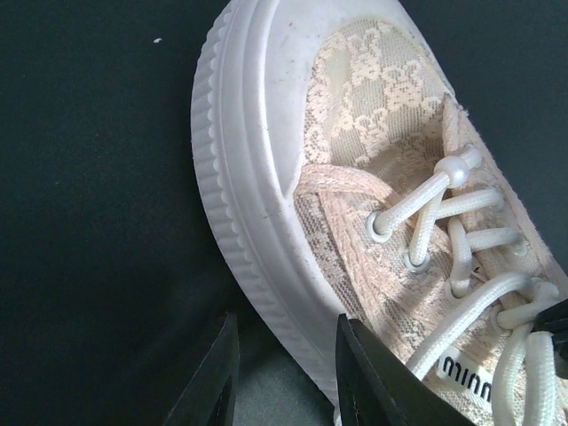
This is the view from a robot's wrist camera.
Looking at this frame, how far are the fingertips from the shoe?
Close to 4.2 centimeters.

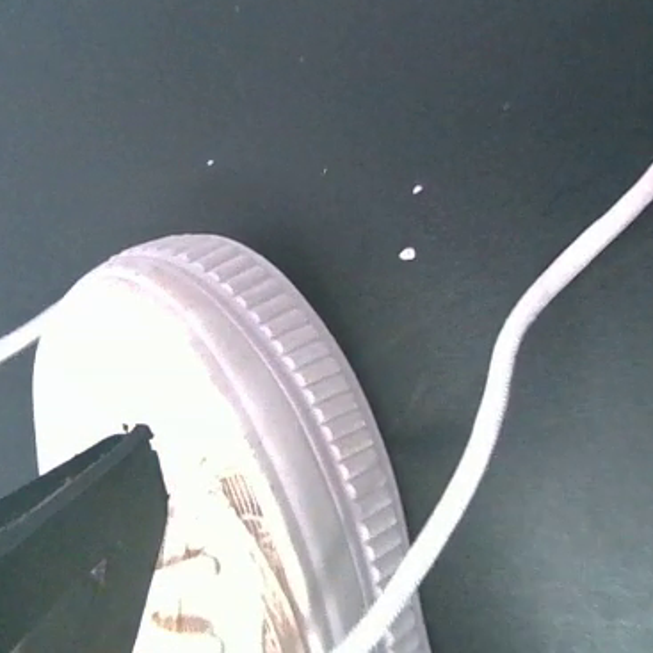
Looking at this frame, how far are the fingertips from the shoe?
Close to 9.3 centimeters.

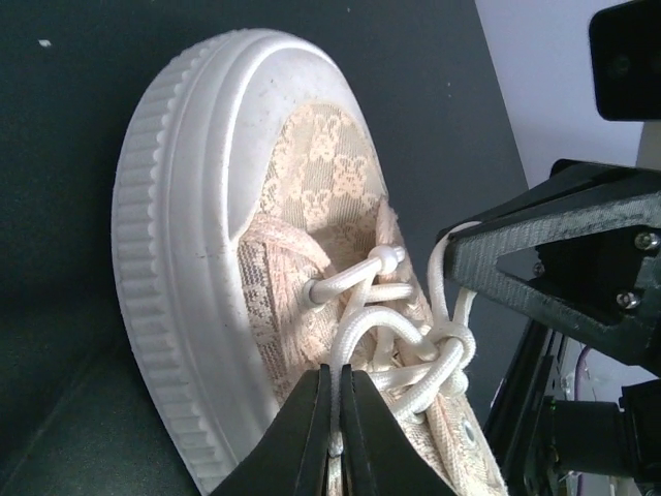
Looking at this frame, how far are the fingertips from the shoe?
Close to 4.6 centimeters.

